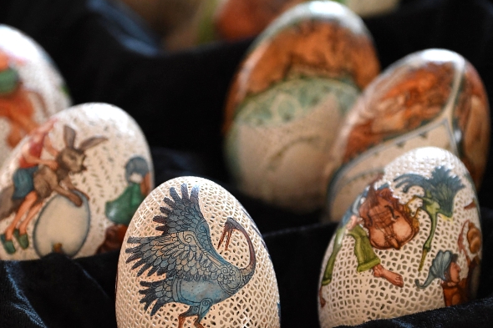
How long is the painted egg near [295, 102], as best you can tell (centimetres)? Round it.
Looks like 8 cm.
